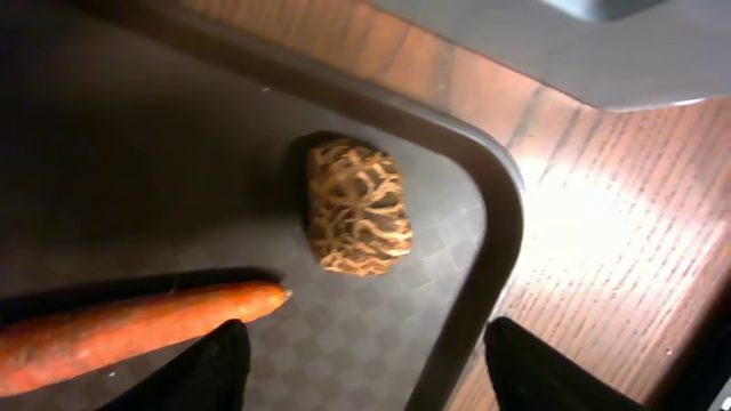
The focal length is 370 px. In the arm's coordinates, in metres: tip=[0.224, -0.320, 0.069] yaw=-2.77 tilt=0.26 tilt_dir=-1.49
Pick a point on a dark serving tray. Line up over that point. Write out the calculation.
Dark serving tray: at (166, 120)
Spot straight below the gripper: (355, 264)
Offset right in the image ≈ -0.076 m
Offset up in the image ≈ 0.055 m
Image right, in the arm's axes = (cos(yaw), sin(yaw)) = (cos(-2.77), sin(-2.77)) = (-0.932, -0.363)
Image up, in the arm's axes = (-sin(yaw), cos(yaw)) = (0.363, -0.932)
Move = offset right × image right + offset up × image up = -0.076 × (-0.932, -0.363) + 0.055 × (0.363, -0.932) = (0.091, -0.024) m
New position = tip + move = (0.224, -0.320) + (0.091, -0.024) = (0.315, -0.344) m
Distance to move = √(0.091² + (-0.024)²) = 0.094 m
Lined up before moving (within 0.02 m)? 0.094 ≥ 0.02, so no
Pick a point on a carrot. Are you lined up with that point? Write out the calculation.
Carrot: at (57, 346)
Spot straight below the gripper: (355, 264)
Offset right in the image ≈ -0.115 m
Offset up in the image ≈ -0.030 m
Image right, in the arm's axes = (cos(yaw), sin(yaw)) = (cos(-2.77), sin(-2.77)) = (-0.932, -0.363)
Image up, in the arm's axes = (-sin(yaw), cos(yaw)) = (0.363, -0.932)
Move = offset right × image right + offset up × image up = -0.115 × (-0.932, -0.363) + (-0.030) × (0.363, -0.932) = (0.096, 0.070) m
New position = tip + move = (0.224, -0.320) + (0.096, 0.070) = (0.320, -0.250) m
Distance to move = √(0.096² + 0.070²) = 0.119 m
Lined up (within 0.02 m)? 0.119 ≥ 0.02, so no
